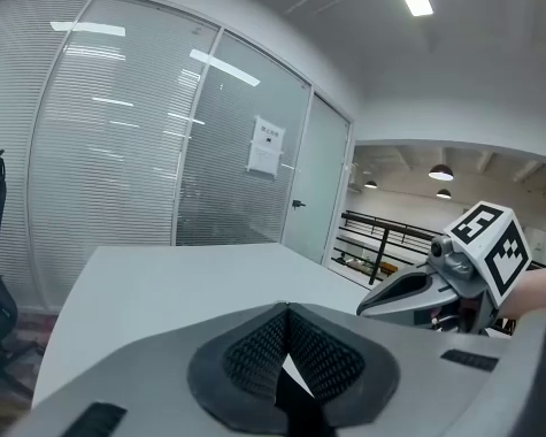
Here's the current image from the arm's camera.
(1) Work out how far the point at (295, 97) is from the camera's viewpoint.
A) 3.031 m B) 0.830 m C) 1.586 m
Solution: C
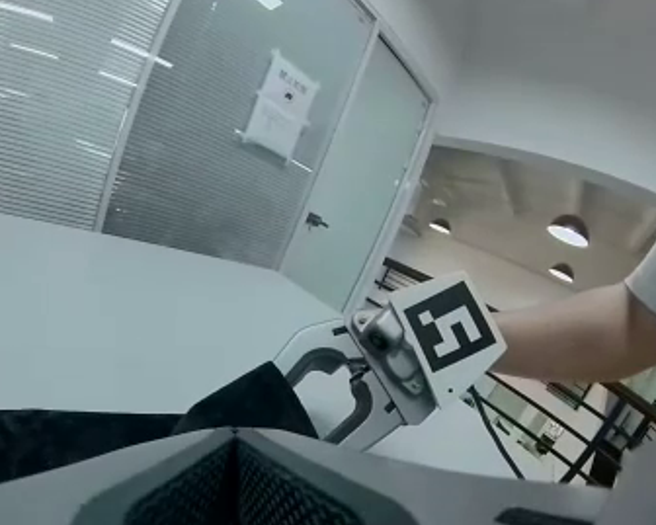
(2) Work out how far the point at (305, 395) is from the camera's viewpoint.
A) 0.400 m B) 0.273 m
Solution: A
